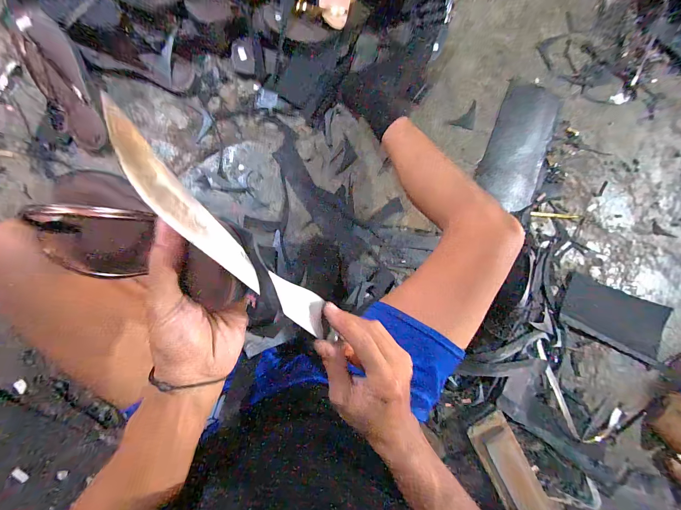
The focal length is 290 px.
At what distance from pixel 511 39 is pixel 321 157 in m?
0.510

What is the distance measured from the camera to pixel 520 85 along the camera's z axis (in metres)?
0.651

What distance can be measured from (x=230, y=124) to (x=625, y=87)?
914mm

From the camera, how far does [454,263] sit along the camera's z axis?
454mm

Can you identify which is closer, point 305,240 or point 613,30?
point 305,240

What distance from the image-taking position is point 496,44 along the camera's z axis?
644mm

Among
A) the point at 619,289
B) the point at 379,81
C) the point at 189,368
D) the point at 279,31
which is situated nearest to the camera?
the point at 189,368

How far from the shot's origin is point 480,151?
64.0 cm

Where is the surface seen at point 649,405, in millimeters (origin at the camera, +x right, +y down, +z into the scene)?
(788, 384, 730)

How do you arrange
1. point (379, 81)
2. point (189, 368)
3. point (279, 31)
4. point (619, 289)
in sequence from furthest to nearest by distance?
1. point (619, 289)
2. point (379, 81)
3. point (279, 31)
4. point (189, 368)

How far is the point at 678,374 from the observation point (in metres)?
0.733

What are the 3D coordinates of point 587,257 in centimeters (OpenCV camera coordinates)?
(60.3, 0.5, 69.9)

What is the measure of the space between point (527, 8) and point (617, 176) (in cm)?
44.8

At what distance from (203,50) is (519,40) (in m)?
0.697

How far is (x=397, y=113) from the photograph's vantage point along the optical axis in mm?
633

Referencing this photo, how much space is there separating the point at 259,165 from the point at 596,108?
0.802m

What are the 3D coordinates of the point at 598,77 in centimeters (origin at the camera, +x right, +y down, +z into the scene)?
(61.4, -42.2, 68.1)

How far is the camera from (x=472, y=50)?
63.7 centimetres

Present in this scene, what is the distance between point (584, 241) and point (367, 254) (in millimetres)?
546

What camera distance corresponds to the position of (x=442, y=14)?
1.877ft

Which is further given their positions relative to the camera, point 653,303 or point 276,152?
point 653,303

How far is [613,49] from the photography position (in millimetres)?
669

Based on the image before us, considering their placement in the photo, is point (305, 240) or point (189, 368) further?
point (305, 240)
